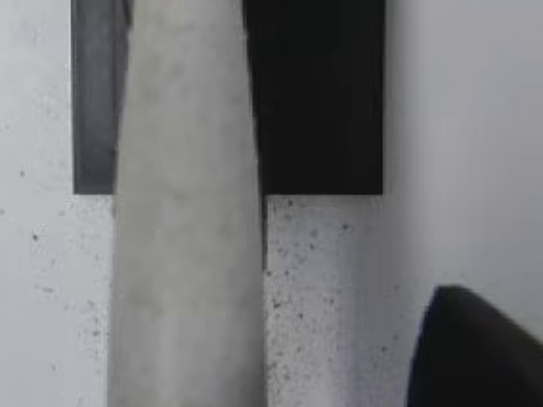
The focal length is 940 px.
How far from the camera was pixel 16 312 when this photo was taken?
0.245m

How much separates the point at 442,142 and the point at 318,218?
36mm

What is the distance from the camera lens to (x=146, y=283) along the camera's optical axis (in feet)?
0.336

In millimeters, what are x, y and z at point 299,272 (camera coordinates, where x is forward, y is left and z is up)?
(245, -7, -18)

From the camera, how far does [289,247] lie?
0.244 metres

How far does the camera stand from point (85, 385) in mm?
248

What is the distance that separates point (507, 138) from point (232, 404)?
15.6 centimetres

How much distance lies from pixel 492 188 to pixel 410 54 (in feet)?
0.129

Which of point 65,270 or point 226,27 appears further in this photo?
point 65,270

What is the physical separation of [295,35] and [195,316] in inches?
5.59

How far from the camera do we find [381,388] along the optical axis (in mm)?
249

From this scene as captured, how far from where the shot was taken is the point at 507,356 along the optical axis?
0.338ft

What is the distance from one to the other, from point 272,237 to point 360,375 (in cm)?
4.2

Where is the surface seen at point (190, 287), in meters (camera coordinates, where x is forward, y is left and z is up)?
(0.101, 0.009, -0.009)

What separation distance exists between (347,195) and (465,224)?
3.0cm

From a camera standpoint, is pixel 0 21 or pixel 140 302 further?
pixel 0 21

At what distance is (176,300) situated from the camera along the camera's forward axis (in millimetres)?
101

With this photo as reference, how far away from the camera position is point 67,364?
247 mm

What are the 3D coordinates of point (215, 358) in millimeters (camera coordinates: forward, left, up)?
(102, 6, -17)

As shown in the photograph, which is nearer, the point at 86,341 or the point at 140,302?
the point at 140,302

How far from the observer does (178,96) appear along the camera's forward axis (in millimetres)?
101
